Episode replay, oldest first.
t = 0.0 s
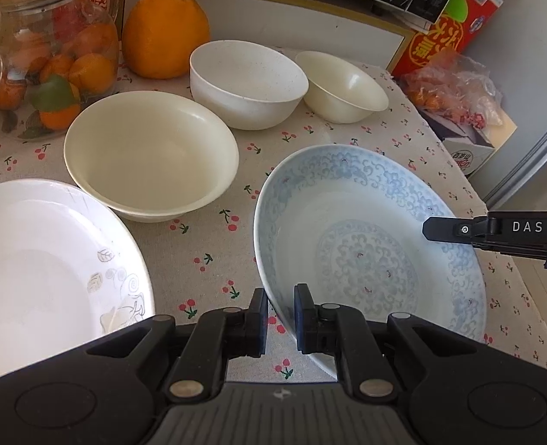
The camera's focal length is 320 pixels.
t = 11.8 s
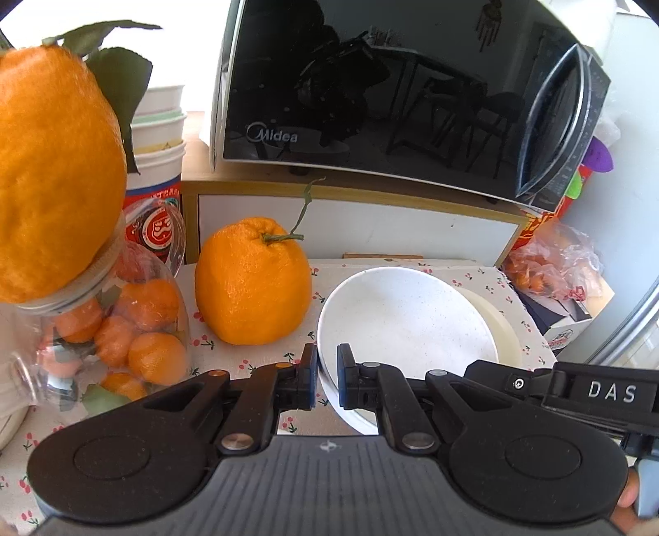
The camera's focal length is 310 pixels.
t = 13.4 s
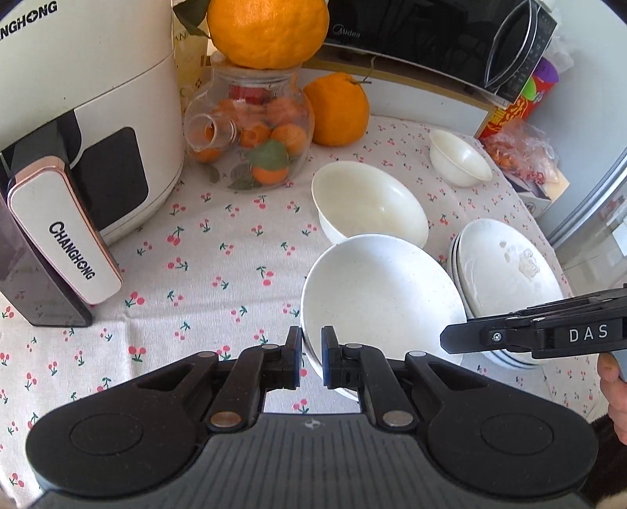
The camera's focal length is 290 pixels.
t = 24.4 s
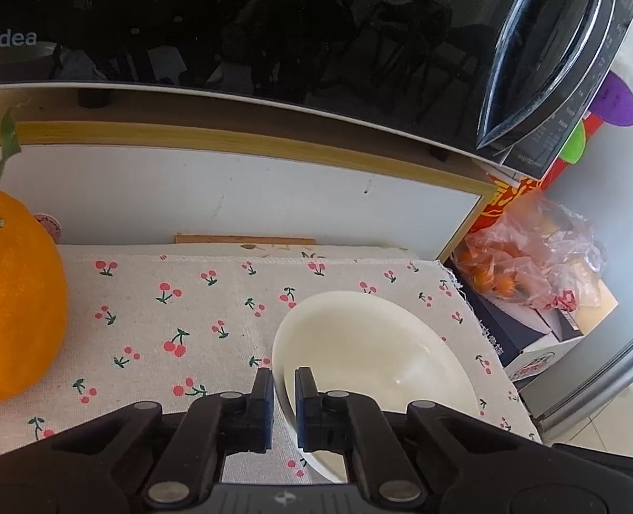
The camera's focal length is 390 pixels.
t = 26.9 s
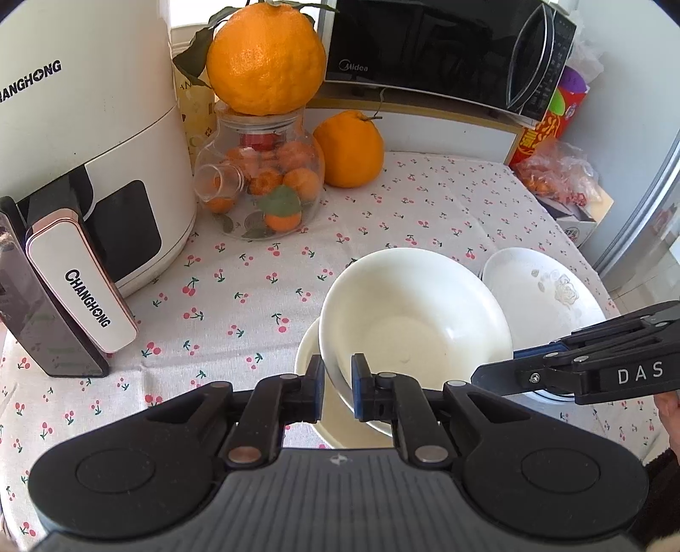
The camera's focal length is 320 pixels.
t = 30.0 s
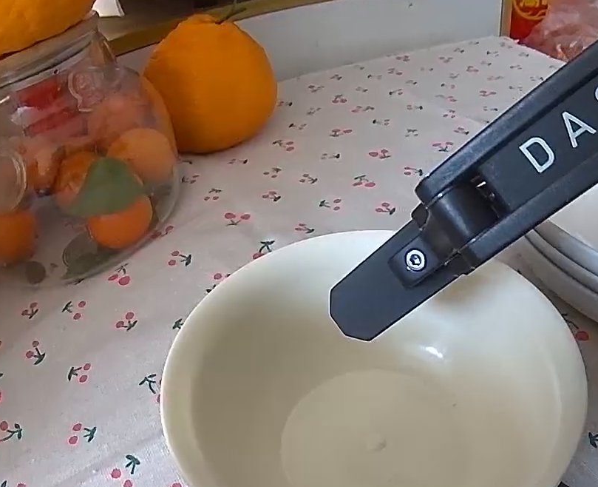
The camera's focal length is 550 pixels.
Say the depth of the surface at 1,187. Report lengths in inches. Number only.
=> 8.9
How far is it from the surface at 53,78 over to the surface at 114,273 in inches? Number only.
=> 4.1
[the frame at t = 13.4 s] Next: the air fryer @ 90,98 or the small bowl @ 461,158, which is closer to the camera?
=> air fryer
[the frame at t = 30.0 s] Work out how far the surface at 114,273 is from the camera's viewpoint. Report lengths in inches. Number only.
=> 10.6
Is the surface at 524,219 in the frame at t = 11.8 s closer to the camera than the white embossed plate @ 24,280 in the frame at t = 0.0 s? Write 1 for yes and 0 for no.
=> 0
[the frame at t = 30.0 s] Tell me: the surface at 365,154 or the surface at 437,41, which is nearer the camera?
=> surface at 365,154
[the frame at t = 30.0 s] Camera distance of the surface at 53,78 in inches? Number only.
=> 9.6
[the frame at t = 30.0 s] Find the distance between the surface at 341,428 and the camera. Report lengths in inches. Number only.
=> 6.2
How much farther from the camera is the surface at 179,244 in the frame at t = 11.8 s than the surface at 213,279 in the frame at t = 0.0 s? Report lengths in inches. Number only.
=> 1.7
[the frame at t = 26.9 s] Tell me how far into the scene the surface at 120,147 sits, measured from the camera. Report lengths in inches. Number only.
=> 6.0
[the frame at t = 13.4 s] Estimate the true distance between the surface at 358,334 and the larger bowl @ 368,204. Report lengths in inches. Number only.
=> 6.2
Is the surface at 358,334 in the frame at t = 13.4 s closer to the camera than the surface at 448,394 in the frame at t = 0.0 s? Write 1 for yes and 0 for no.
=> 0
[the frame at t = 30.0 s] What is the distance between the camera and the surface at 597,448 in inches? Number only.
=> 6.4
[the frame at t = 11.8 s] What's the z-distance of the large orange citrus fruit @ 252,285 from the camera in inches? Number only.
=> 7.5
